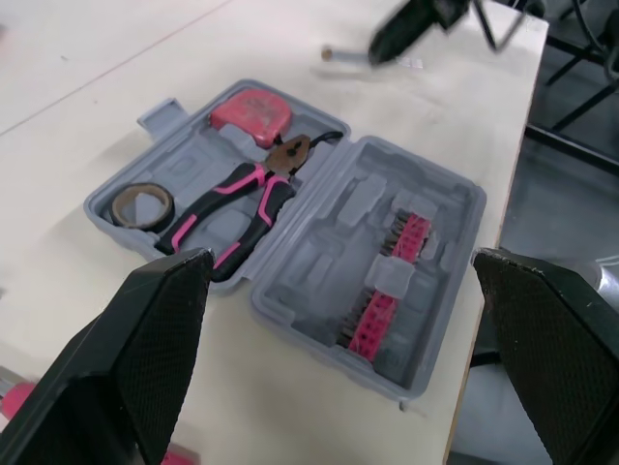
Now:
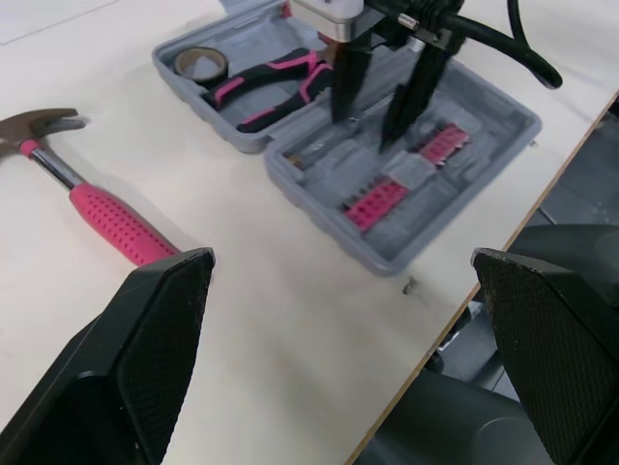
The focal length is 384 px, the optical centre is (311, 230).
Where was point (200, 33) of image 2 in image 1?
[132, 169]
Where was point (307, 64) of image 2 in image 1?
[256, 180]
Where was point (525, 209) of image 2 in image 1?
hidden
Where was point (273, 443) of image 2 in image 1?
out of view
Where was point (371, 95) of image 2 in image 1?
[330, 199]
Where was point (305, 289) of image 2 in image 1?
[333, 445]
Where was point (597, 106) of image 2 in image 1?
[514, 157]
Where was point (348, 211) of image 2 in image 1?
[351, 342]
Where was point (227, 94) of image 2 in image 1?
[183, 237]
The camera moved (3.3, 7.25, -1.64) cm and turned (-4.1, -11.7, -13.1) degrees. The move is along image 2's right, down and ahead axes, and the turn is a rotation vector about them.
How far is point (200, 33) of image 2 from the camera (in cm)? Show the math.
Same point in image 1: (132, 169)
Lens distortion: small
Corrected for the turn = (132, 169) rotated by (4.1, 11.7, 13.1) degrees = (238, 117)
Parallax in y = 117 - 33 = 84 px
Pixels from centre = 117 - 230 = -113 px
Depth = (focal length × move down - pixels from centre × move ahead) / parallax = (384 × 7.25 - (-113) × (-1.64)) / 84 = (2784 - 185.32) / 84 = 2598.68 / 84 = 30.9 cm
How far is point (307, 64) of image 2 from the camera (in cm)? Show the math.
Same point in image 1: (256, 180)
Lens distortion: small
Corrected for the turn = (256, 180) rotated by (4.1, 11.7, 13.1) degrees = (350, 150)
Parallax in y = 150 - 64 = 86 px
Pixels from centre = 150 - 230 = -80 px
Depth = (focal length × move down - pixels from centre × move ahead) / parallax = (384 × 7.25 - (-80) × (-1.64)) / 86 = (2784 - 131.2) / 86 = 2652.8 / 86 = 30.8 cm
